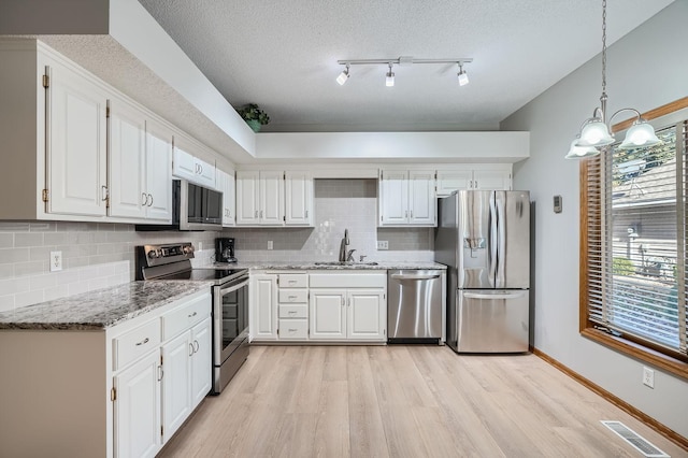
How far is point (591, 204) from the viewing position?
9.00 ft

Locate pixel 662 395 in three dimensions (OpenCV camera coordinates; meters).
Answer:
(1.98, 1.03, 2.11)

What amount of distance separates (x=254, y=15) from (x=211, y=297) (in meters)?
1.97

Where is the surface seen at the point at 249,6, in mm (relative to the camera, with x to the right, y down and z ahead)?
(-568, -1340, 2049)

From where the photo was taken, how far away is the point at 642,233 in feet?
7.62

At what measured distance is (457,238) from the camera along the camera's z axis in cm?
354

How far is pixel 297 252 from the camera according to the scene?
14.4ft

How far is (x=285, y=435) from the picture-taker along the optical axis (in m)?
2.12

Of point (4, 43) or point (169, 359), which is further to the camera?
point (169, 359)

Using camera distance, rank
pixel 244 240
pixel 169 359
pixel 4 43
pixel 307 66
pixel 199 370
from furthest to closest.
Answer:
1. pixel 244 240
2. pixel 307 66
3. pixel 199 370
4. pixel 169 359
5. pixel 4 43

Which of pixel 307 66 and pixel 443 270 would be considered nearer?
pixel 307 66

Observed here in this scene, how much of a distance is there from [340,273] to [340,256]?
1.89 feet

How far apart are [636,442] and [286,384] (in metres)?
2.37

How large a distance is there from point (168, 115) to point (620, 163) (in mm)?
3316

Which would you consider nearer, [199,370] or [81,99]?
[81,99]

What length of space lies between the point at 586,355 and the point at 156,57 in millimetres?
3696

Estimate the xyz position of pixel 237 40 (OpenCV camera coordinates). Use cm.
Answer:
(-76, -134, 240)

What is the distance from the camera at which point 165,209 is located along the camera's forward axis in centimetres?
255

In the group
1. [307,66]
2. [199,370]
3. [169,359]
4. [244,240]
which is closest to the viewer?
[169,359]

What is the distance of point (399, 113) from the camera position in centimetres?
391

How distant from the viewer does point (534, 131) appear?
3.59 metres

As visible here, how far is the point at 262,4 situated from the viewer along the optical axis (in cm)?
203

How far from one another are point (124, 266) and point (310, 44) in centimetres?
209
